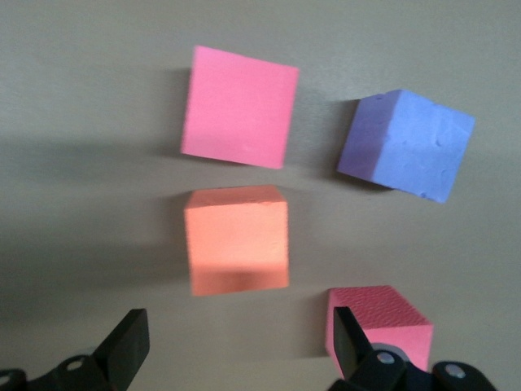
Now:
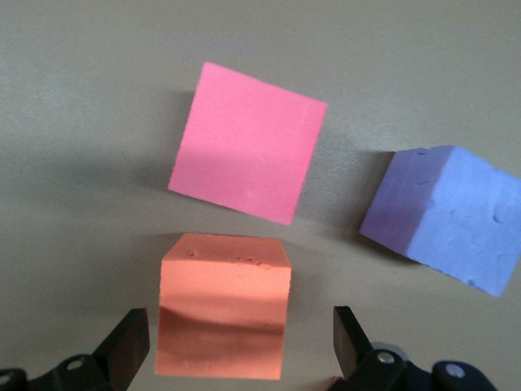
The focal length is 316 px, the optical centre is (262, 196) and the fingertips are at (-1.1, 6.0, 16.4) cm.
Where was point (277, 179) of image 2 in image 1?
[266, 134]
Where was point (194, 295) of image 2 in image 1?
[214, 232]
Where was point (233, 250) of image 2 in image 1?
[238, 196]
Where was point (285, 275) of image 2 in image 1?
[282, 208]
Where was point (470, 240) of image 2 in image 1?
[420, 163]
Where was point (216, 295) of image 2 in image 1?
[231, 229]
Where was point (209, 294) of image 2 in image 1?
[226, 229]
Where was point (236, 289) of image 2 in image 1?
[245, 222]
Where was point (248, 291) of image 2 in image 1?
[256, 223]
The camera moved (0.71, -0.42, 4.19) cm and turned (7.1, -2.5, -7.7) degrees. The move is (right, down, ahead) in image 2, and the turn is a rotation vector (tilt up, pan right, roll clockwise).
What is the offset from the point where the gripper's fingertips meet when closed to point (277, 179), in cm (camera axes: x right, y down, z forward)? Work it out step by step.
Match in image 1: (266, 134)
Lens distortion: small
With the camera's turn undone = (266, 134) rotated by (-7.1, 2.5, 7.7) degrees = (285, 176)
Shift in x = 285 − 277 = 8 px, too small to triangulate
Estimated depth ≈ 14.6 cm
Right of the camera = (x − centre x) × depth ÷ focal length = (277 − 262) × 14.6 ÷ 316 = 0.7 cm
Down from the camera = (y − centre y) × depth ÷ focal length = (179 − 196) × 14.6 ÷ 316 = -0.8 cm
From the fingertips = (right, down, depth) − fingertips = (0.7, -0.8, 14.6) − (-1.1, 6.0, 16.4) = (1.8, -6.8, -1.8) cm
Between the fingers? no
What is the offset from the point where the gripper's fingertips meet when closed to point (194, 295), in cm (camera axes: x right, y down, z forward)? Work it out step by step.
Match in image 1: (214, 232)
Lens distortion: small
With the camera's turn undone = (214, 232) rotated by (-7.1, 2.5, 7.7) degrees = (220, 266)
Shift in y = 266 − 295 = -29 px
Pixels from centre = 266 − 196 = 70 px
Depth = (focal length × move down − pixels from centre × move ahead) ÷ shift = (316 × (-0.42) − 70 × 4.19) ÷ (-29) = (-132.72 − 293.3) ÷ (-29) = -426.02 ÷ (-29) = 14.7 cm
Right of the camera = (x − centre x) × depth ÷ focal length = (194 − 262) × 14.7 ÷ 316 = -3.2 cm
Down from the camera = (y − centre y) × depth ÷ focal length = (295 − 196) × 14.7 ÷ 316 = 4.6 cm
From the fingertips = (right, down, depth) − fingertips = (-3.2, 4.6, 14.7) − (-1.1, 6.0, 16.4) = (-2.1, -1.4, -1.7) cm
Between the fingers? maybe
